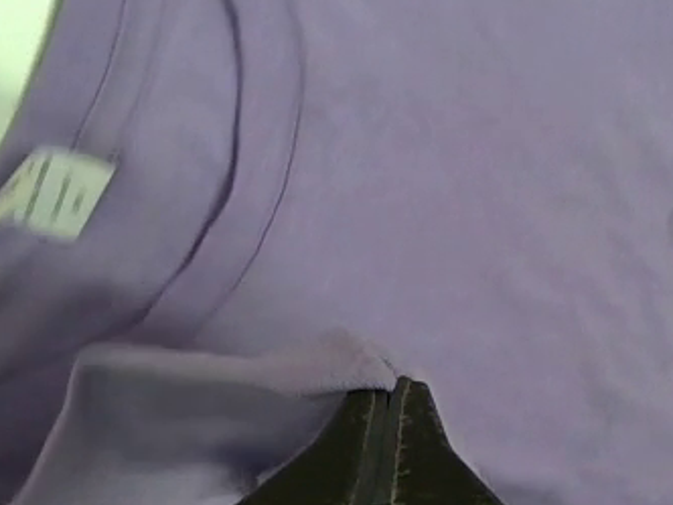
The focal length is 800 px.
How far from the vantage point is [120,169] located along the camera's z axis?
0.247 metres

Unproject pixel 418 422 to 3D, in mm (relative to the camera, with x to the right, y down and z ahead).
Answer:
(12, 25, 116)

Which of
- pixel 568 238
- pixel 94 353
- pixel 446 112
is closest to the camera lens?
pixel 94 353

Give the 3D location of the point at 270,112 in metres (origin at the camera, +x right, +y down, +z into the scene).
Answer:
(-0.021, -0.045, 0.265)

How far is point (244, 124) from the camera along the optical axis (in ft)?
0.859

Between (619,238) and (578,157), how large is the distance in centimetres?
5.6

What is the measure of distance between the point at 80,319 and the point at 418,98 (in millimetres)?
139

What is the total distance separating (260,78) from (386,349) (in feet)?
0.402

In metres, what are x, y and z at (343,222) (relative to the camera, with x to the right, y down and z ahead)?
(0.003, -0.011, 0.293)

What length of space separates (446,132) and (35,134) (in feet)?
0.476

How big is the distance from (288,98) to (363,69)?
3.0 cm

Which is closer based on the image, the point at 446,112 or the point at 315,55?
the point at 315,55

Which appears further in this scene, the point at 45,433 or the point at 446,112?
the point at 446,112

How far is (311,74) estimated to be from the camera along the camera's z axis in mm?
268

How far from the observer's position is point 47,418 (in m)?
0.260

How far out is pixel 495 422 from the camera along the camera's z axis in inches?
14.77

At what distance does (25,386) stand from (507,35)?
21.0 cm

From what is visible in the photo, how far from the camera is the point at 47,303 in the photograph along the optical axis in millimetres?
248

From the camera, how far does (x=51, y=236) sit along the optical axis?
243mm

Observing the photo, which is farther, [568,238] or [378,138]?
[568,238]

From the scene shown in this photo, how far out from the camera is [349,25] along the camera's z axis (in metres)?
0.270

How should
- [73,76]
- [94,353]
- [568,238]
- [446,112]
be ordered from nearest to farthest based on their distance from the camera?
[73,76], [94,353], [446,112], [568,238]

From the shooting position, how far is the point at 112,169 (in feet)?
0.806
